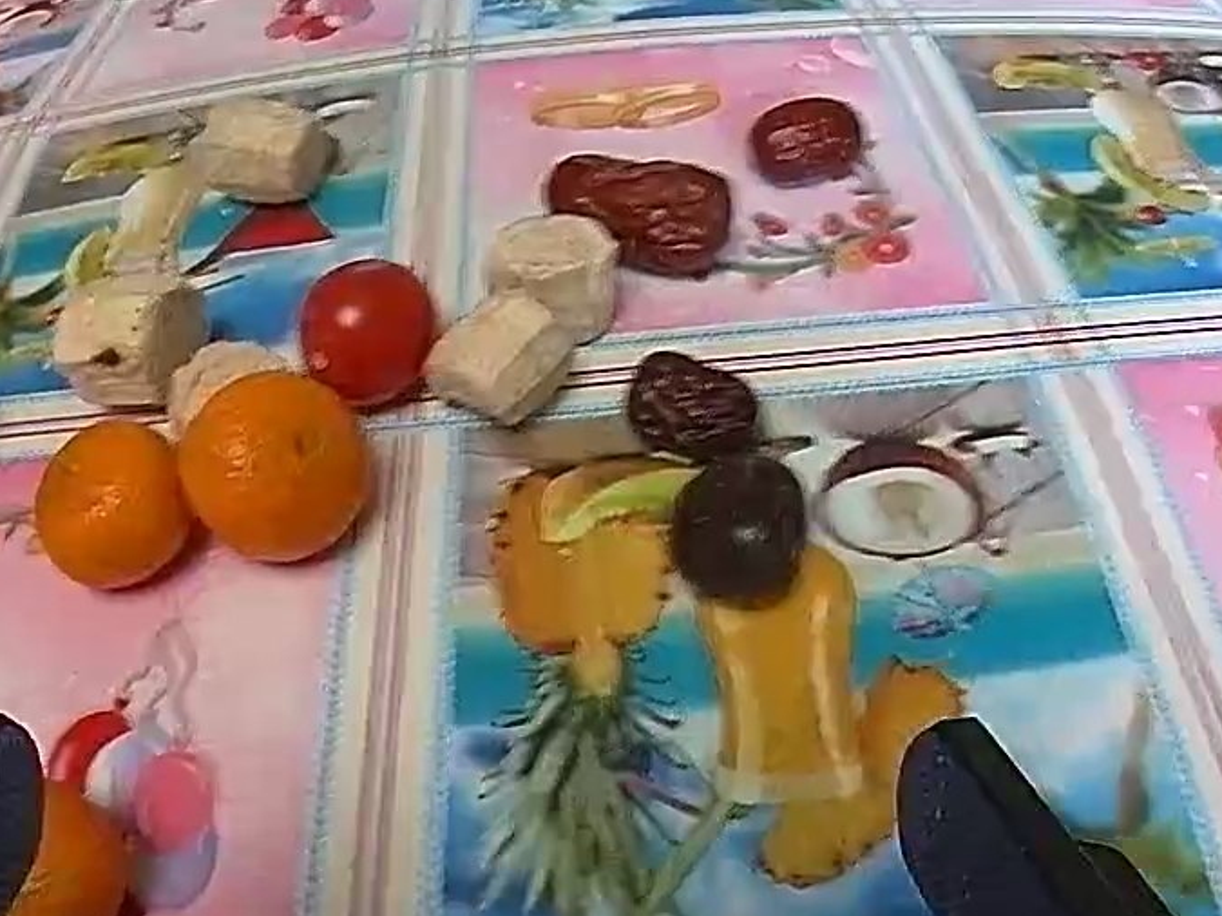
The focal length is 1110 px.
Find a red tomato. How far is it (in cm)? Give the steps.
Location: (370, 315)
Edge pixels: (302, 304), (426, 354)
Size in pixels = √((426 − 302)² + (354 − 304)²) = 134 px
Real size ≈ 2.8 cm
Distance from the camera = focal length × real size / size in pixels = 1110 × 2.8 / 134 = 23.2 cm
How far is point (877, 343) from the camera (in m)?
0.23
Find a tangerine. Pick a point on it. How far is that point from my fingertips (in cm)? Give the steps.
Where the fingertips would meet: pixel (478, 715), depth ≈ 12.9 cm
Tangerine: pixel (279, 471), depth ≈ 19.7 cm
Forward = object depth − fingertip depth = 19.7 − 12.9 = 6.8 cm
Right of the fingertips ≈ -3.5 cm
Down from the fingertips ≈ -2.5 cm
Distance = √(forward² + right² + down²) = √(6.8² + (-3.5)² + (-2.5)²) = 8.0 cm
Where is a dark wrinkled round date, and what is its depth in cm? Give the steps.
Location: (690, 406)
Edge pixels: (626, 394), (756, 418)
Size in pixels = √((756 − 626)² + (418 − 394)²) = 132 px
Real size ≈ 2.5 cm
Distance from the camera = focal length × real size / size in pixels = 1110 × 2.5 / 132 = 21.0 cm
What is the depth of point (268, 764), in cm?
18.2
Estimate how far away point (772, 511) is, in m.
0.18
